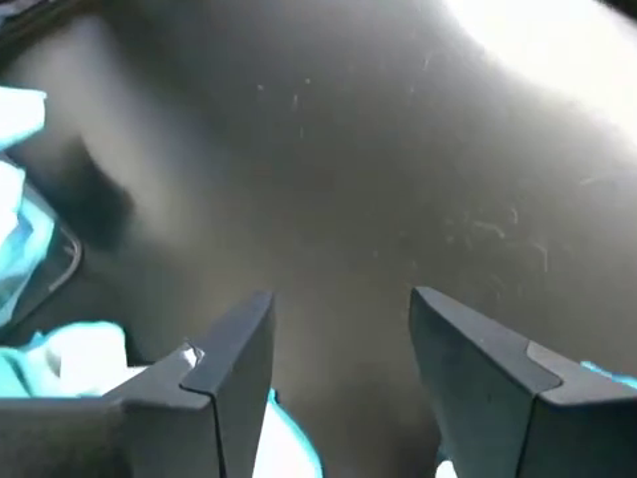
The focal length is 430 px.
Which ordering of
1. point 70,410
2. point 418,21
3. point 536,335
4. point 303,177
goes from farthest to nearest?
point 418,21
point 303,177
point 536,335
point 70,410

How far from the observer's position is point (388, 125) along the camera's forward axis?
0.384 m

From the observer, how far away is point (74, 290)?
0.352 meters

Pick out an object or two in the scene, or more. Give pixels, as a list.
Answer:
- clear basket (47, 271)

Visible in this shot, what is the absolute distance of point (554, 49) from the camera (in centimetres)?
39.9

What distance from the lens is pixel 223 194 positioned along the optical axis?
37.2 centimetres

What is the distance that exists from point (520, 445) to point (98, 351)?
0.309 meters

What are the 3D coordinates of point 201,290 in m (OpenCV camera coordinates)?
(-0.094, 0.041, 0.343)

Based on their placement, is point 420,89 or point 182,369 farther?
point 420,89

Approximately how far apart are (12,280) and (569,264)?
42.4cm

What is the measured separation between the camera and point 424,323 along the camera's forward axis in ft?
0.316

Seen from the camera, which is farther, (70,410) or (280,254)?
(280,254)

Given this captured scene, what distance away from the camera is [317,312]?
329 millimetres

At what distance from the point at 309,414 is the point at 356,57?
0.320 m

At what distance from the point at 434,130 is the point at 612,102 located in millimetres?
155

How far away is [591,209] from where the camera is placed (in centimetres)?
34.1

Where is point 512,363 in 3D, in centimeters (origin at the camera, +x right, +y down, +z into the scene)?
(3.0, 1.9, 6.8)

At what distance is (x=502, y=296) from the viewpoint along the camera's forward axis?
322 mm
